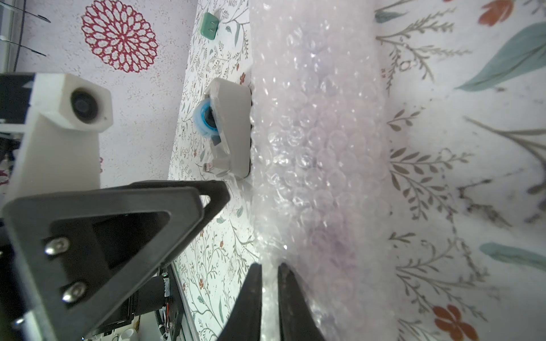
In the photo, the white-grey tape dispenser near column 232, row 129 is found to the left of the gripper.
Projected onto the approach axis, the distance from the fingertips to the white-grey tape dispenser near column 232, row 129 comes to 16.3cm.
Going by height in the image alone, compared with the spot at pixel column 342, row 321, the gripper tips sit higher.
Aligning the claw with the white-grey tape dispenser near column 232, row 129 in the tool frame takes 4.8cm left and 2.3cm up.
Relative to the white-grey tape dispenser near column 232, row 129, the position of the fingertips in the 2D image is lower.
